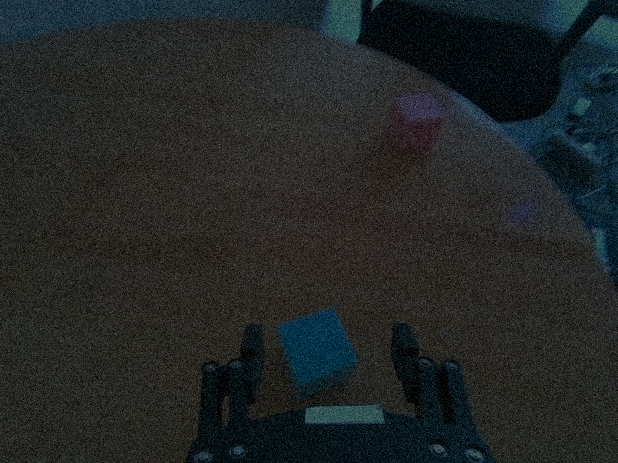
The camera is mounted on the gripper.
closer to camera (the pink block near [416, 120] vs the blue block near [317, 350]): blue block
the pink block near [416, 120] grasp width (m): 0.042
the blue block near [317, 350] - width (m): 0.032
